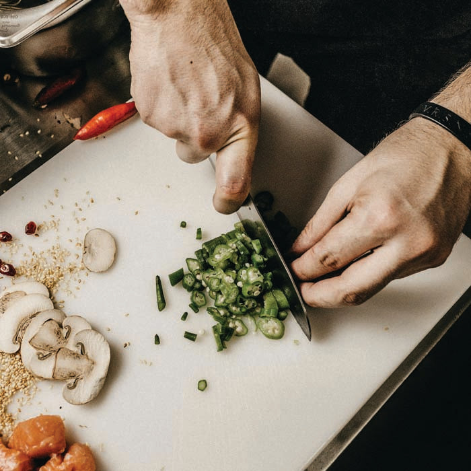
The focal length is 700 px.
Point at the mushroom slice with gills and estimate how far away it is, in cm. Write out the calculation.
Location: (91, 374)
Opposite edges: (78, 404), (97, 332)
Size in pixels = √((97 − 78)² + (404 − 332)²) = 74 px
True size ≈ 5.6 cm
Distance = focal length × true size / size in pixels = 700 × 5.6 / 74 = 53.0 cm
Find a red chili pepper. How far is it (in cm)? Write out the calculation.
Location: (106, 120)
Opposite edges: (73, 138), (134, 104)
Size in pixels = √((134 − 73)² + (138 − 104)²) = 70 px
True size ≈ 5.8 cm
Distance = focal length × true size / size in pixels = 700 × 5.8 / 70 = 58.0 cm
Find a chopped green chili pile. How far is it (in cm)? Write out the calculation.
Location: (236, 286)
Opposite edges: (209, 240), (272, 338)
Size in pixels = √((272 − 209)² + (338 − 240)²) = 117 px
True size ≈ 9.1 cm
Distance = focal length × true size / size in pixels = 700 × 9.1 / 117 = 54.4 cm
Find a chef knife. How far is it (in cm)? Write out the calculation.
Location: (275, 259)
Opposite edges: (213, 155), (310, 338)
Size in pixels = √((310 − 213)² + (338 − 155)²) = 207 px
True size ≈ 15.5 cm
Distance = focal length × true size / size in pixels = 700 × 15.5 / 207 = 52.4 cm
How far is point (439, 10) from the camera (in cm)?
54.3
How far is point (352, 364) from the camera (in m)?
0.536
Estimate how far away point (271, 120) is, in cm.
58.8
